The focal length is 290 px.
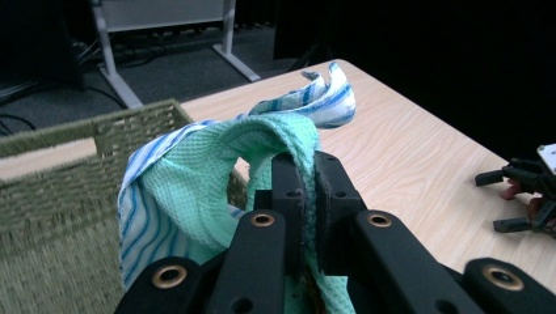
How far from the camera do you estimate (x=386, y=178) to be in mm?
467

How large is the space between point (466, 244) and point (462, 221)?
0.04 metres

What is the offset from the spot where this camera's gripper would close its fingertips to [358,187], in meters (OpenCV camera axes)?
(0.115, 0.040, 0.326)

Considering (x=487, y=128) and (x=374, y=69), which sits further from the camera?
(x=374, y=69)

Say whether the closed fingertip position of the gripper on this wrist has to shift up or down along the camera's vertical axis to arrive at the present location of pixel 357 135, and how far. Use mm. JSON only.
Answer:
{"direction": "up", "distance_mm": 48}

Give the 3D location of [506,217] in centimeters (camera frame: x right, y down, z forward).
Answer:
(37.3, 9.9, 46.1)

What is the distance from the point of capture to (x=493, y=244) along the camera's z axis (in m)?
0.42

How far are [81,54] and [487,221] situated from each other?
1.89 m

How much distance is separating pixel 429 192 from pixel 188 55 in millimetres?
1841

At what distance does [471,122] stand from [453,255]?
101.0cm

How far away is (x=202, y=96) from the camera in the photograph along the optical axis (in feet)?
5.38

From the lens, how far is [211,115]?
48.8 cm

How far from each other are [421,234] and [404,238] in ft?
1.28

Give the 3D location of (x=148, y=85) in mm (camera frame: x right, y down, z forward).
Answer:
(-733, -407, 1607)

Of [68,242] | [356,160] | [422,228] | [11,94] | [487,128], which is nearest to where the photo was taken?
[68,242]

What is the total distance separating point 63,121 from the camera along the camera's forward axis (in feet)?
4.29

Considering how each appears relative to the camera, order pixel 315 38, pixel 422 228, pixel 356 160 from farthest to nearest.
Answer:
pixel 315 38 → pixel 356 160 → pixel 422 228

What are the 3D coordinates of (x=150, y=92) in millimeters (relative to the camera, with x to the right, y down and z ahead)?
(-708, -361, 1569)

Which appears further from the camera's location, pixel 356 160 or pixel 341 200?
pixel 356 160

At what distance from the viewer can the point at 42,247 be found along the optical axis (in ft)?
0.94

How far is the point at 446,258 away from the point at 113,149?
43.7 centimetres

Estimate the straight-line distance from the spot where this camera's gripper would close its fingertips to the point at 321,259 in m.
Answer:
0.04

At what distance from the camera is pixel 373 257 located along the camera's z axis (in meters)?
0.06

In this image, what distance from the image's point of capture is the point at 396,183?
0.47 metres

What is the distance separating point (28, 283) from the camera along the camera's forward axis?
0.858ft

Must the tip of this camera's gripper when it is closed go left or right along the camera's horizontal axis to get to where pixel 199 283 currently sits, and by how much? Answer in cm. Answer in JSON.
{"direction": "left", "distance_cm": 2.5}

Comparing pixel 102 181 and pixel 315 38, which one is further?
pixel 315 38
